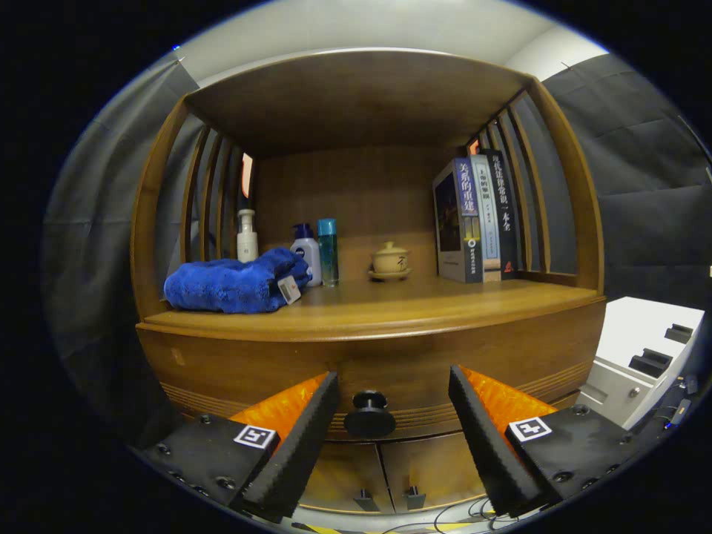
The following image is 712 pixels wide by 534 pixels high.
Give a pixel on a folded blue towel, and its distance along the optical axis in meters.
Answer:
(236,282), 0.241 meters

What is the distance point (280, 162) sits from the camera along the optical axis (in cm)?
56.3

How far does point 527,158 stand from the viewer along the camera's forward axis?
27.5 centimetres

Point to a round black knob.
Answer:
[369, 415]

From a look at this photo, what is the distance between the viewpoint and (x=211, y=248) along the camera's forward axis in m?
0.39

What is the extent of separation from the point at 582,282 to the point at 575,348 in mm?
93

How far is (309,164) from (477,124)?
0.41 meters

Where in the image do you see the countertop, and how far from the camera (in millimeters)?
(384, 311), 235 millimeters

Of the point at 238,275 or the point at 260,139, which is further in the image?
the point at 260,139

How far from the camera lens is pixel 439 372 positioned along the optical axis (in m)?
0.18

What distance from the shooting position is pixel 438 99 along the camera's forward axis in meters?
0.32

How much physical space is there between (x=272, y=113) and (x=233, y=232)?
287 millimetres

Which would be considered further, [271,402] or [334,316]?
[334,316]

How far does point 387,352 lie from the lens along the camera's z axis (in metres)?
0.18

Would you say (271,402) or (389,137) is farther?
(389,137)

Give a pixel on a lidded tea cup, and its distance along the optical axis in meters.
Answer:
(390, 261), 0.463 meters

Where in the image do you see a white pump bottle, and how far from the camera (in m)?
(248, 237), 0.473 m

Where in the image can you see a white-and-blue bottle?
[307,249]

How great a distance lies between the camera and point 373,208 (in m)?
0.55

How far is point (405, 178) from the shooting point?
54.6 cm

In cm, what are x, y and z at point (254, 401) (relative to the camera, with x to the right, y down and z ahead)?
(-11.0, 15.2, 19.4)

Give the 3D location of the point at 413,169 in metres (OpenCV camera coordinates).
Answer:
(0.133, -0.278, 0.543)

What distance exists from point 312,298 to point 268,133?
0.42 m
